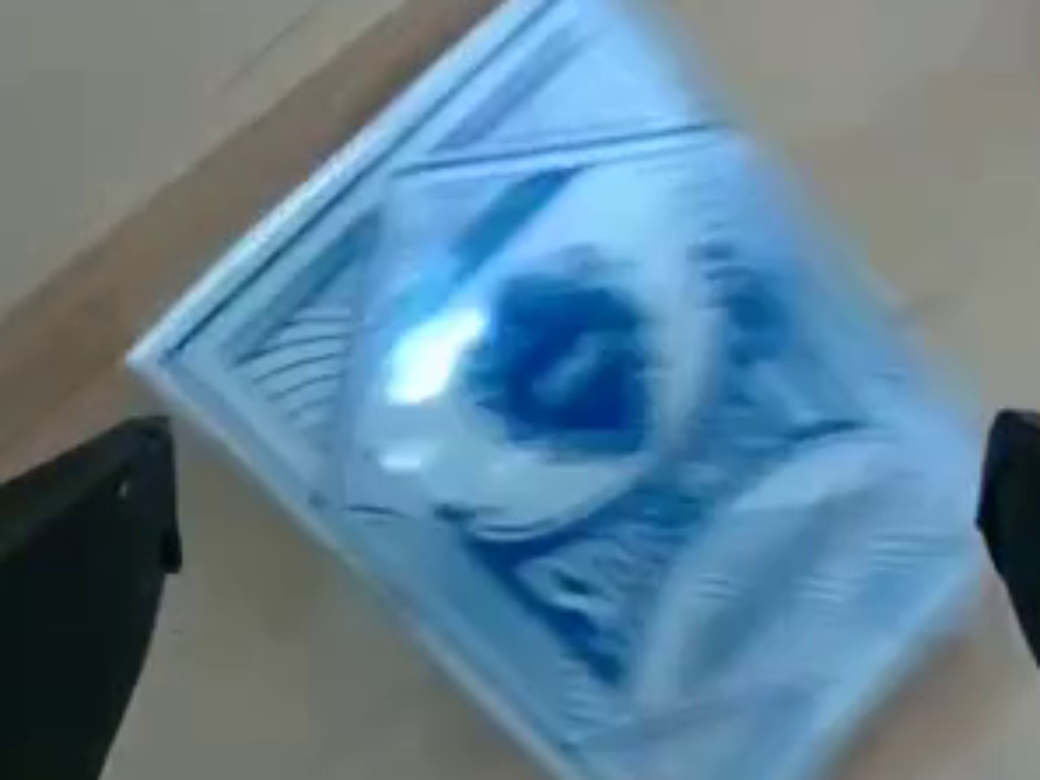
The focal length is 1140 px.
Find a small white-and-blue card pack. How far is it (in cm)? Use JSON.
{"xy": [541, 355], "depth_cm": 12.2}
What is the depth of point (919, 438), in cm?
13.7
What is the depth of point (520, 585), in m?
0.12
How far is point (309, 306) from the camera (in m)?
0.12
